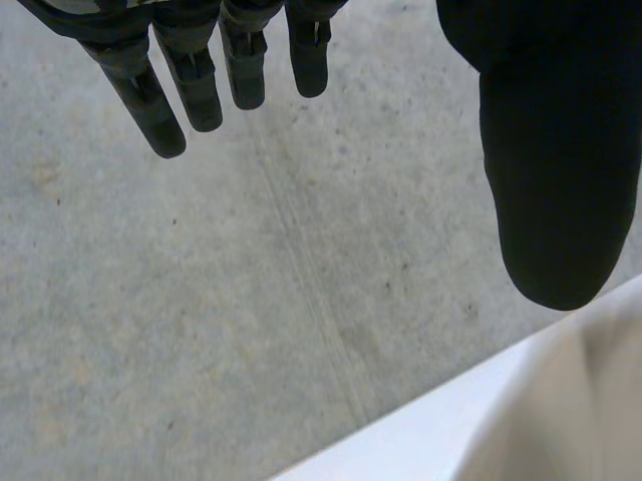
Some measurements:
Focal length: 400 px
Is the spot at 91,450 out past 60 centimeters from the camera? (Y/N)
N

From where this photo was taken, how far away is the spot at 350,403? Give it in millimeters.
492 millimeters

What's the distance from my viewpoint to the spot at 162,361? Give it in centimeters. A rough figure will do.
43 centimeters

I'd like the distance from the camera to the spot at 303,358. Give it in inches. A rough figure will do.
19 inches

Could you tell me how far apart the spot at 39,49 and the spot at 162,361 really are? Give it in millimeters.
390 millimeters

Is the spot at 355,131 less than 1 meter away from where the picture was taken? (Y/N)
Y

